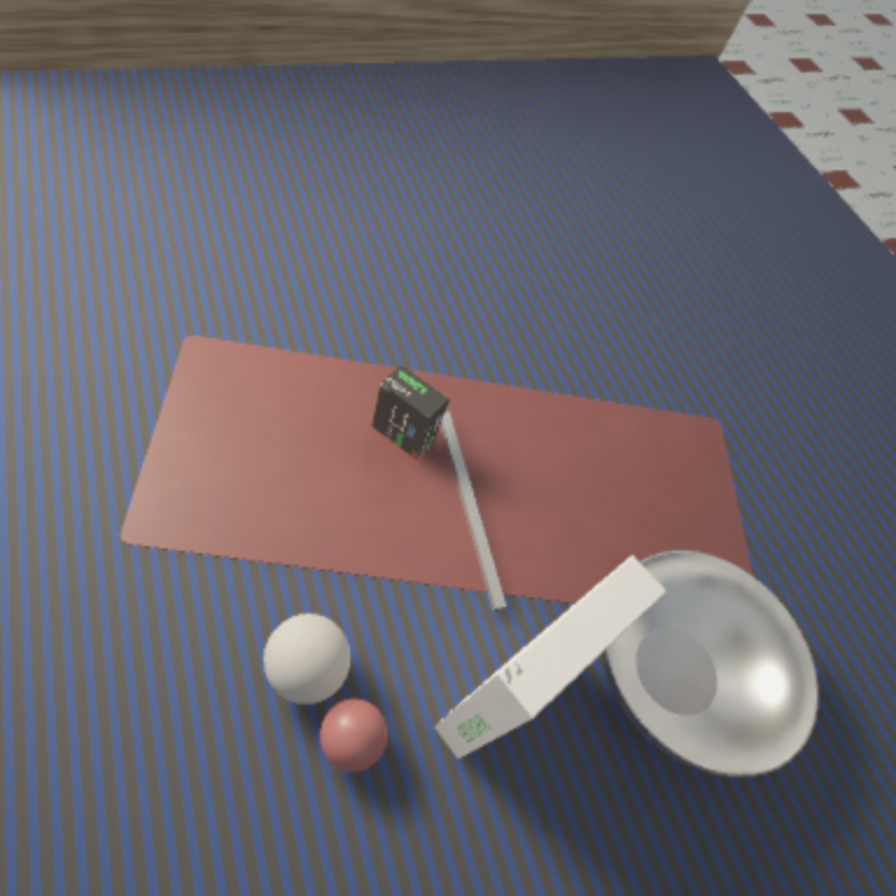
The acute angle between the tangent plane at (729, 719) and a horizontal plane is 31°.
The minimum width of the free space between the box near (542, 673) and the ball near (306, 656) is 6.9 centimetres.
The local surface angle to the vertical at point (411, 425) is 0°.
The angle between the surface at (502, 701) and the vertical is 1°.
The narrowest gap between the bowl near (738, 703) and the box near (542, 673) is 1.1 centimetres.
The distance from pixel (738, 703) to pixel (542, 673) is 25.1 centimetres.
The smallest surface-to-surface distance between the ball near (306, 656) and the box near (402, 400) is 16.3 centimetres.
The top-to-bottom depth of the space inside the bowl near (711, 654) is 4.8 centimetres.
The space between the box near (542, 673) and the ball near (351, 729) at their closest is 3.6 centimetres.
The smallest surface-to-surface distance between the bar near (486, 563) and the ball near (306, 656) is 11.8 centimetres.
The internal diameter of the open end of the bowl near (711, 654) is 15.0 centimetres.
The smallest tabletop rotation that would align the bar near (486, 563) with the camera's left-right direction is 76°.
